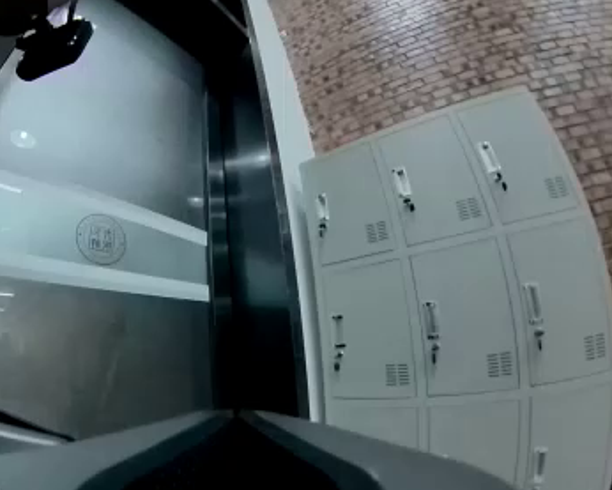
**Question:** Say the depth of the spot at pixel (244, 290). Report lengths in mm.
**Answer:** 846

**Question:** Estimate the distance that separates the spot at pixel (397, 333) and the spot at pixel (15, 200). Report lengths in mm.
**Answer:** 1041

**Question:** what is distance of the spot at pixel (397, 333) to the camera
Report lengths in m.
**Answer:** 0.798

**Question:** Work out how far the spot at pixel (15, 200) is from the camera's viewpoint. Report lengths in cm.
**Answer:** 34.1

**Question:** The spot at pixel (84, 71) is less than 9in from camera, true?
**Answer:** nope

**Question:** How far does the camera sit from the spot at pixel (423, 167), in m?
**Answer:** 0.901

